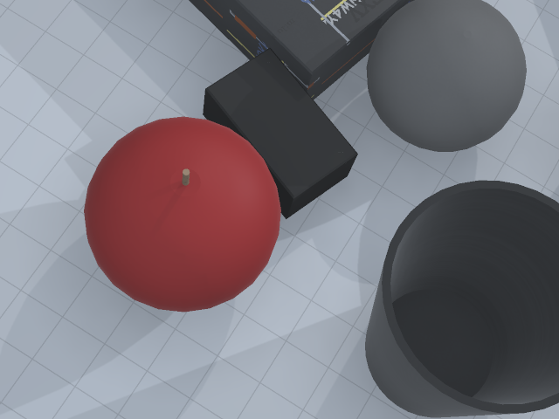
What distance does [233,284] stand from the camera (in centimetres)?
38.9

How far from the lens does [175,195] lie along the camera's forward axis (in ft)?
1.224

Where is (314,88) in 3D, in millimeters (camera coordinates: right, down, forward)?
(15, -53, 455)

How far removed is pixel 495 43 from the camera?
1.363ft

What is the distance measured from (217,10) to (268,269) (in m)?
0.120

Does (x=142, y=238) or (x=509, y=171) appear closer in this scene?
(x=142, y=238)

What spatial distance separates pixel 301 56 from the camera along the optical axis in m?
0.436

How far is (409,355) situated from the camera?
338 millimetres

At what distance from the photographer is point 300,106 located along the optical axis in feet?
1.439

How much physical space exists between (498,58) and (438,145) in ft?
0.144

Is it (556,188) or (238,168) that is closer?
(238,168)

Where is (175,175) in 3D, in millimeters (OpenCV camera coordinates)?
(-38, -12, 375)

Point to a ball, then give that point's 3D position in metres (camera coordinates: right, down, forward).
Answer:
(446,73), at (0.067, -0.054, 0.411)

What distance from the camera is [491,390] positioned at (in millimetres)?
415

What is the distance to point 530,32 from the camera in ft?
1.628

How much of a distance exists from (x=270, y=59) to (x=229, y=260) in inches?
4.19

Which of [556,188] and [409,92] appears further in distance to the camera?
[556,188]

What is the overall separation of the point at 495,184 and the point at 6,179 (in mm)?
209
